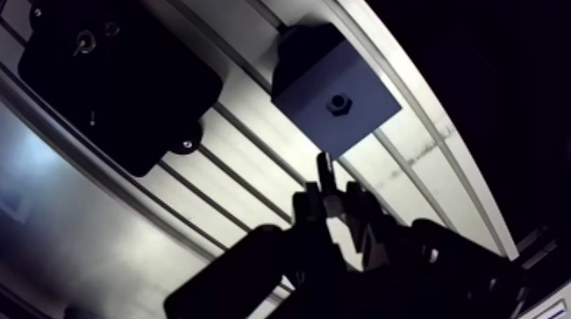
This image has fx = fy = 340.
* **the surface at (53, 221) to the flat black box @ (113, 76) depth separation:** 0.104 m
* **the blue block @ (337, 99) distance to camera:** 0.260 m
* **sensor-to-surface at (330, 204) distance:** 0.173 m
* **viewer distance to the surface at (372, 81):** 0.244 m
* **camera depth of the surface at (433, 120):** 0.338 m
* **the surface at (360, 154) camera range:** 0.360 m
